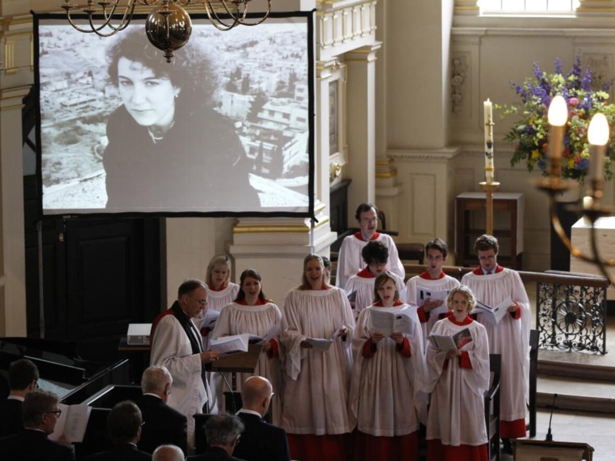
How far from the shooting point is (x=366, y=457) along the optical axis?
13716 millimetres

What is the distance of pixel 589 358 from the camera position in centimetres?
1709

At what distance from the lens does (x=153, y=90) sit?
53.2 feet

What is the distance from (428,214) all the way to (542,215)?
4.55ft

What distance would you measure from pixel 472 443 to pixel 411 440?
60cm

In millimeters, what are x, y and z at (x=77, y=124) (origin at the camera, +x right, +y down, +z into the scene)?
(-1937, -893, 16071)

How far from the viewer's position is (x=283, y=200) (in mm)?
16539

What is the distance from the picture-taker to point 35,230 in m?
17.0

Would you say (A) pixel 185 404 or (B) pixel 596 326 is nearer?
(A) pixel 185 404

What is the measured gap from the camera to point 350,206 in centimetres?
2235

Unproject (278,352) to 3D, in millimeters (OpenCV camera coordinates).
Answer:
(-211, 871, 13632)

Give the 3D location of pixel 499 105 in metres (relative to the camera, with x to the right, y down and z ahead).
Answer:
(2.32, -1.51, 23.02)

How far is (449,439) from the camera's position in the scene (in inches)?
519

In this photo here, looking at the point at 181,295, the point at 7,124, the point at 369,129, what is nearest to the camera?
the point at 181,295

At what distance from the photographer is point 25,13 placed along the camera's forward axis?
16.2 meters

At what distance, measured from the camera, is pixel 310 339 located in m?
13.3

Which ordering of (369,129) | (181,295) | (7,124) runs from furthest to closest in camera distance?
(369,129), (7,124), (181,295)

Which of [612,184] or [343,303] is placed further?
[612,184]

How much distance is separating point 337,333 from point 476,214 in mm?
9955

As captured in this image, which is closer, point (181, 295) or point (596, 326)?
point (181, 295)

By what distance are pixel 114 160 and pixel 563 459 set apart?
6.33 metres

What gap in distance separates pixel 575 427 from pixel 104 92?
4813 millimetres

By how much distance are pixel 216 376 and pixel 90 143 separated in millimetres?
3040
